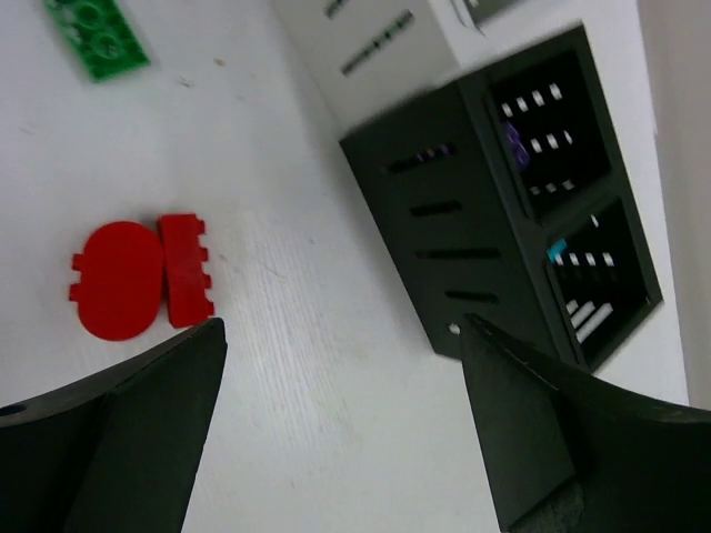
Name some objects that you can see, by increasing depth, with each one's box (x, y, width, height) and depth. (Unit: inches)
black storage bin: [341, 27, 321, 343]; 8.7 in
red plastic block: [69, 221, 94, 120]; 8.9 in
green plastic block: [44, 0, 106, 82]; 9.0 in
red plastic block: [158, 213, 56, 115]; 9.6 in
purple plastic part: [503, 121, 28, 50]; 11.8 in

